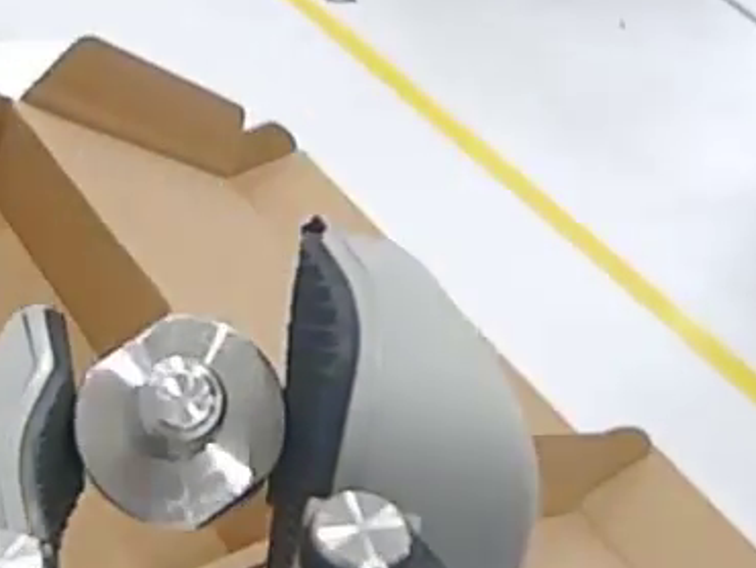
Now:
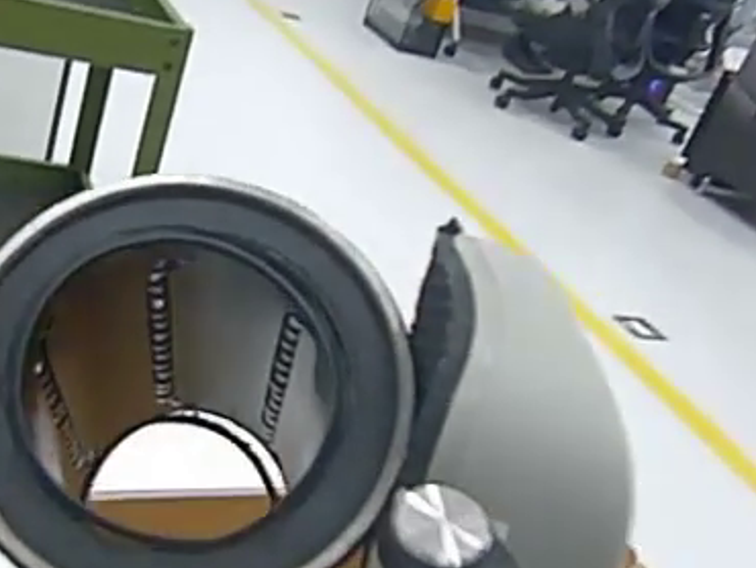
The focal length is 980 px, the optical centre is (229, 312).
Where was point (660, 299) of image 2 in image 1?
out of view
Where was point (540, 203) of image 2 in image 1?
out of view
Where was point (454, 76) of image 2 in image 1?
out of view
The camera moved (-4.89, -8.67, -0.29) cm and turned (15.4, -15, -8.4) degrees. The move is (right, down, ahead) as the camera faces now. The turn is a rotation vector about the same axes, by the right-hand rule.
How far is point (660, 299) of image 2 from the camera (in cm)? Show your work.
In image 1: out of view, so can't triangulate
Depth ≈ 258.4 cm
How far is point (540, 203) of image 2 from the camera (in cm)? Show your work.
In image 1: out of view, so can't triangulate
Depth ≈ 298.1 cm
